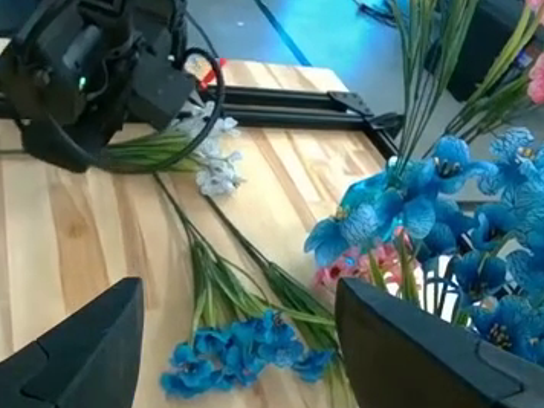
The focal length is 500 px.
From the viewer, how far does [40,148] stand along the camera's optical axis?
404 mm

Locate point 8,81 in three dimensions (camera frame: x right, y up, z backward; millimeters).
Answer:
(-184, 86, -326)

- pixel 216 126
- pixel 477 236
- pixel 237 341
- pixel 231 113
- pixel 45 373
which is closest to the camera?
pixel 45 373

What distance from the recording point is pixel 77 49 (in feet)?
1.105

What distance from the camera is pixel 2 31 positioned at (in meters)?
2.131

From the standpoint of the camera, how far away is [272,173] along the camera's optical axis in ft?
2.164

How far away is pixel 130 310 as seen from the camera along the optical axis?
0.087m

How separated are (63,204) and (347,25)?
11.651 ft

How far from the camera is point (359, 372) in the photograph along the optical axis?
0.317 feet

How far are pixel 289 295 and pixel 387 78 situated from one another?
2.948m

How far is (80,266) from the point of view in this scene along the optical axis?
0.448 metres

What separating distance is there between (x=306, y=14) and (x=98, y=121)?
11.265 feet

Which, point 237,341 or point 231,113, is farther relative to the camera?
point 231,113

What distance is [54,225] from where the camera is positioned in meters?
0.470

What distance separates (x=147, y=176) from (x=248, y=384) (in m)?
0.274

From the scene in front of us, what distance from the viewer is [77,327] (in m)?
0.075

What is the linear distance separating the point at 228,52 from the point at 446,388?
2.858m

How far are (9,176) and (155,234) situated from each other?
0.547 feet

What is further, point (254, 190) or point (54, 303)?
point (254, 190)

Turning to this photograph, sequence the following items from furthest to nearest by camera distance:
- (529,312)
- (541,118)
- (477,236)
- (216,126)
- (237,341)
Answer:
(541,118) → (216,126) → (237,341) → (477,236) → (529,312)

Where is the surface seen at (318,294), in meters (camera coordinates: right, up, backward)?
(0.047, -0.094, -0.527)

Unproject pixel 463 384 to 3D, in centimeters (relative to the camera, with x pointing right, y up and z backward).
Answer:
(2.4, -2.3, -6.7)

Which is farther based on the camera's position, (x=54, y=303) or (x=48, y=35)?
(x=54, y=303)
